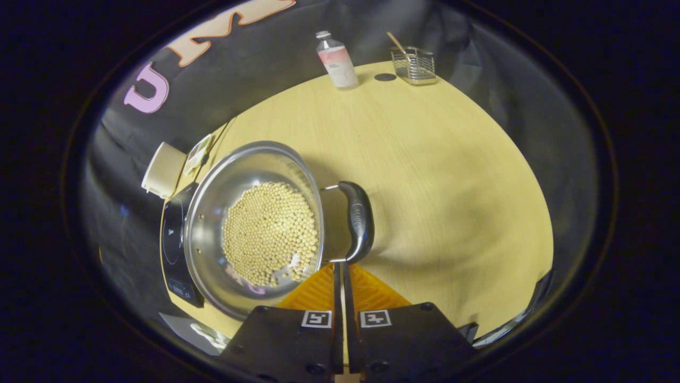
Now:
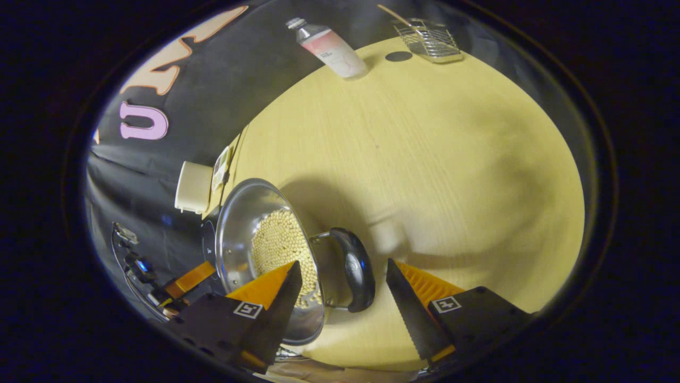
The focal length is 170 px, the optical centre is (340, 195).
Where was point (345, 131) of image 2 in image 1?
[333, 125]
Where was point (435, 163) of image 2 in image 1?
[403, 147]
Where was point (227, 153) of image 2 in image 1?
[208, 141]
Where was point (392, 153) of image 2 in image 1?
[371, 140]
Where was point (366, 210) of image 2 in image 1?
[348, 178]
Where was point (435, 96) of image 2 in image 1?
[407, 107]
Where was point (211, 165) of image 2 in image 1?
[186, 151]
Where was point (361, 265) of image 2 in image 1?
moved
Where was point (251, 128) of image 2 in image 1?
[238, 121]
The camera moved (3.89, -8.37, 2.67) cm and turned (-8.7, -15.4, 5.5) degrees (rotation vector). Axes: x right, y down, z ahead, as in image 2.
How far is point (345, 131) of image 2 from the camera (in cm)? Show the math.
Match in image 1: (333, 125)
Lens distortion: too large to triangulate
Depth by eye ≈ 23.0 cm
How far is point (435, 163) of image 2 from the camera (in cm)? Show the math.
Match in image 1: (403, 147)
Lens distortion: too large to triangulate
Depth by eye ≈ 15.3 cm
